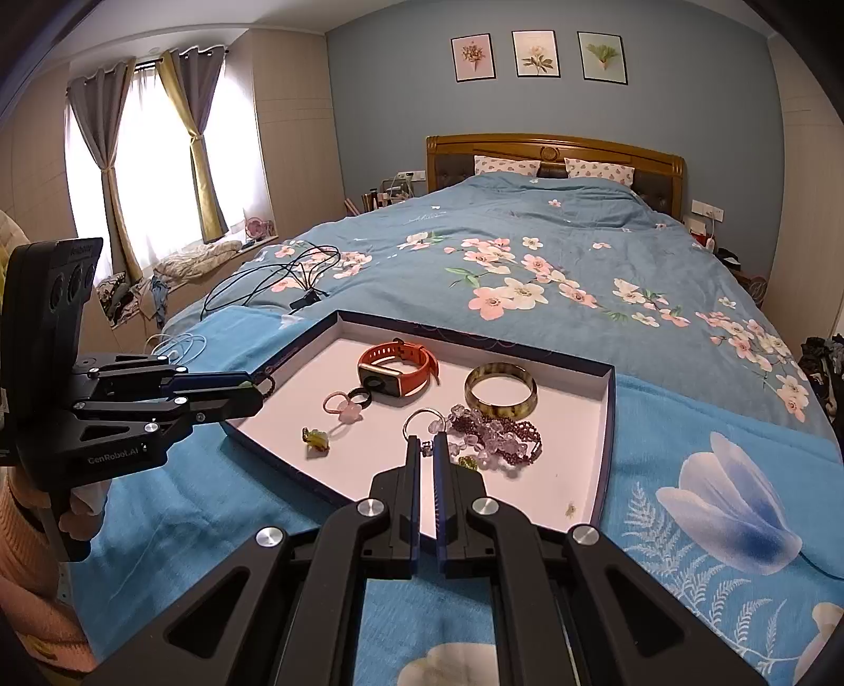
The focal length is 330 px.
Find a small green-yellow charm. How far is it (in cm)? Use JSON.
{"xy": [317, 439], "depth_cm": 23.3}
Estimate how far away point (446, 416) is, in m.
0.259
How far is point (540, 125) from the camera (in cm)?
161.4
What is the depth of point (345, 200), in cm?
269.3
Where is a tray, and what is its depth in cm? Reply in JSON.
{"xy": [560, 492], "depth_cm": 19.1}
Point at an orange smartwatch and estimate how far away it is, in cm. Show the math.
Location: (376, 377)
Opposite edges: (360, 381), (432, 355)
Apparent size = sqrt((432 - 360)^2 + (381 - 355)^2) = 77 px
Physical size: about 6.9 cm
Depth = focal length * physical size / apparent size = 330 * 6.9 / 77 = 29.6 cm
